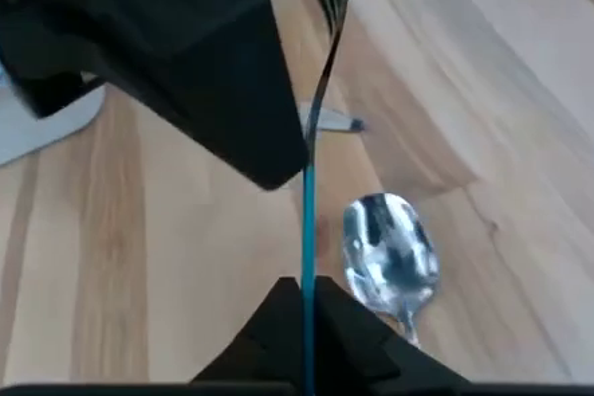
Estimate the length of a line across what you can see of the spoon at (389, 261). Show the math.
Actual size: about 5.4 cm
Edges: (360, 198), (415, 318)
Size in pixels = sqrt((415 - 360)^2 + (318 - 198)^2) = 132 px
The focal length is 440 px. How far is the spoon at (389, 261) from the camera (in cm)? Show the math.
Distance = focal length * actual size / size in pixels = 440 * 5.4 / 132 = 18.0 cm
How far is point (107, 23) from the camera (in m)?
0.09
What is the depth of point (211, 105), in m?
0.09
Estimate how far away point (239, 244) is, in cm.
22.1
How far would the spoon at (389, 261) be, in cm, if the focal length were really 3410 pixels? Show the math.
Distance = focal length * actual size / size in pixels = 3410 * 5.4 / 132 = 139.5 cm
